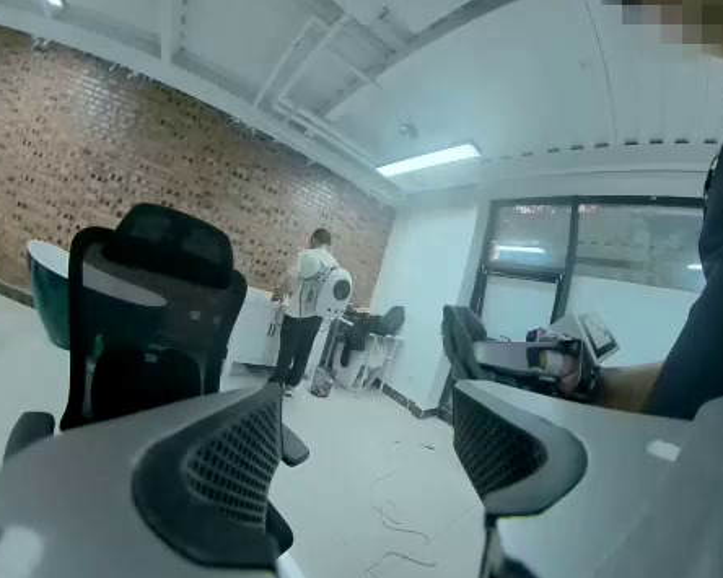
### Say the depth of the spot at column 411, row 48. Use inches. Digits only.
49.3

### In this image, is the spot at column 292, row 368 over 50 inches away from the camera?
Yes.

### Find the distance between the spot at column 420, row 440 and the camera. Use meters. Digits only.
2.005

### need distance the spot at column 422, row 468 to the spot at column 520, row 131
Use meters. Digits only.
2.964

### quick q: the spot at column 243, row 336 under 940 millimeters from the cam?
No.

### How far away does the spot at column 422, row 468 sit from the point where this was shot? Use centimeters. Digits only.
159.0

